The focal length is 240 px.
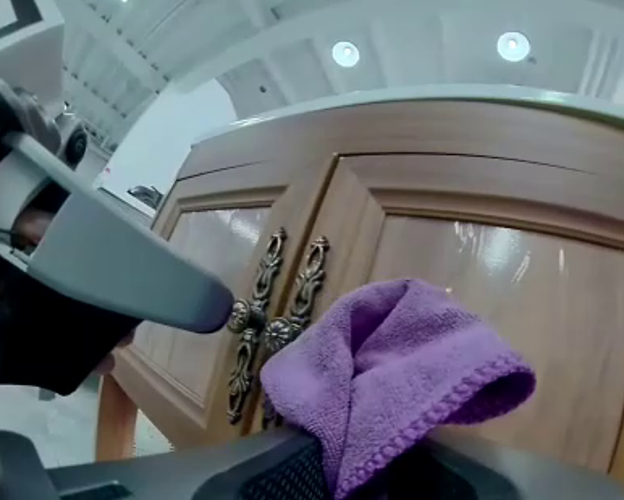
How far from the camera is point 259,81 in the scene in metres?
4.88

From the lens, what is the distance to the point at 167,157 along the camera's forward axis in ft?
10.29

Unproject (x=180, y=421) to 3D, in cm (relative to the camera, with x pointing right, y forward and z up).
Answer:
(-12.0, 17.0, -13.8)

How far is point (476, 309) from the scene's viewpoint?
111mm

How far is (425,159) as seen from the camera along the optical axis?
167mm

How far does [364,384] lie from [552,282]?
0.12 m

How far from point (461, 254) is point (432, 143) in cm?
9.6

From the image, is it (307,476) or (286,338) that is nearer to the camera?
(307,476)

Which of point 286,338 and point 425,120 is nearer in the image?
point 286,338

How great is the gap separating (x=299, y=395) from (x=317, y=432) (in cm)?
1.8

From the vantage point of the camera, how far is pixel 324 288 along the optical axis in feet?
0.51

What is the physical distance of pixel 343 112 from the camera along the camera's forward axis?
24.0 centimetres

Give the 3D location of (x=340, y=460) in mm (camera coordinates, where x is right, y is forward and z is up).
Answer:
(7, 65, -73)

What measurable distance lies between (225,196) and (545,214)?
0.28 metres

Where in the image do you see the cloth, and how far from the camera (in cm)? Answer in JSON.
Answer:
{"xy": [380, 369], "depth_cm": 8.5}

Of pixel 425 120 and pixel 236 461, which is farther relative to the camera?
pixel 425 120

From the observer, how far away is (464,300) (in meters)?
0.12

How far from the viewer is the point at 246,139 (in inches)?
12.01
